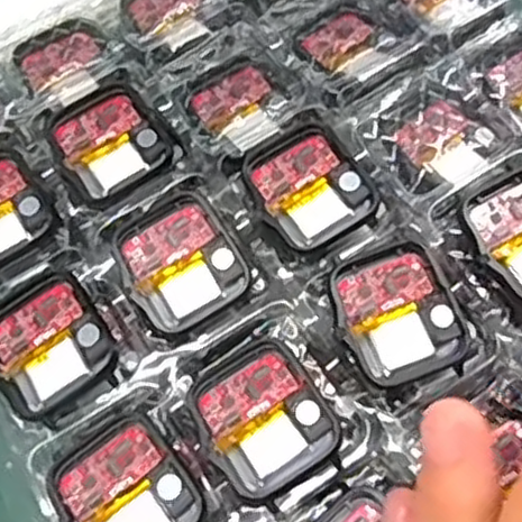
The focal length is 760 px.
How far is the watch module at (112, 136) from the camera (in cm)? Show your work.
Edge pixels: (66, 179), (158, 119)
True size: about 4.0 cm
Size in the image = sqrt((158 - 66)^2 + (179 - 119)^2) = 110 px
Distance = focal length * true size / size in the image = 760 * 4.0 / 110 = 27.6 cm
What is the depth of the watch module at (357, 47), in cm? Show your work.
Edge pixels: (309, 24), (395, 72)
True size: about 3.9 cm
Size in the image = sqrt((395 - 309)^2 + (72 - 24)^2) = 98 px
Distance = focal length * true size / size in the image = 760 * 3.9 / 98 = 30.2 cm
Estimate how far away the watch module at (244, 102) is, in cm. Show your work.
Edge pixels: (197, 132), (279, 80)
True size: about 3.7 cm
Size in the image = sqrt((279 - 197)^2 + (132 - 80)^2) = 97 px
Distance = focal length * true size / size in the image = 760 * 3.7 / 97 = 29.0 cm
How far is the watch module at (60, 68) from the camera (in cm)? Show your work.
Edge pixels: (23, 83), (107, 43)
True size: about 3.7 cm
Size in the image = sqrt((107 - 23)^2 + (83 - 43)^2) = 93 px
Distance = focal length * true size / size in the image = 760 * 3.7 / 93 = 30.2 cm
